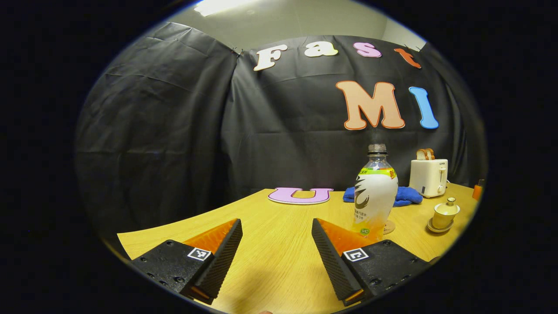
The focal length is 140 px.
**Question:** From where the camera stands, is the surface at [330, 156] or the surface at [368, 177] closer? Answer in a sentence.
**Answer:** That would be the surface at [368, 177].

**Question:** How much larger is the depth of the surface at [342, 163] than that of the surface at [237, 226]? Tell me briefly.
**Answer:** 58.3 centimeters.

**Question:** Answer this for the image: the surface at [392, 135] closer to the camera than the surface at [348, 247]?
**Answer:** No.

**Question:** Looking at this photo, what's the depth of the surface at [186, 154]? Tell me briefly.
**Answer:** Close to 69.1 centimeters.

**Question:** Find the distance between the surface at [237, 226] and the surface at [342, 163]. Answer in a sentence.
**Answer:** The distance is about 69.9 centimeters.

